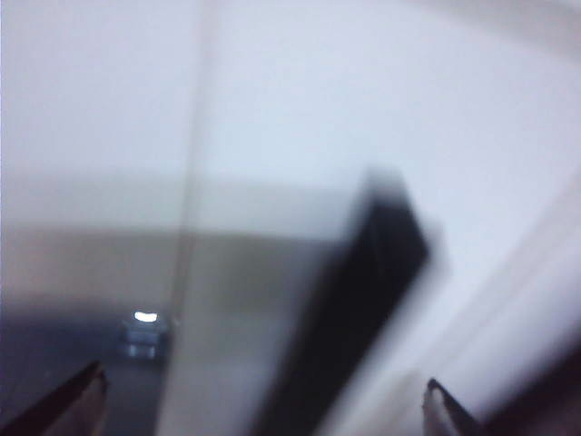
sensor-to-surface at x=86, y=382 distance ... 9 centimetres
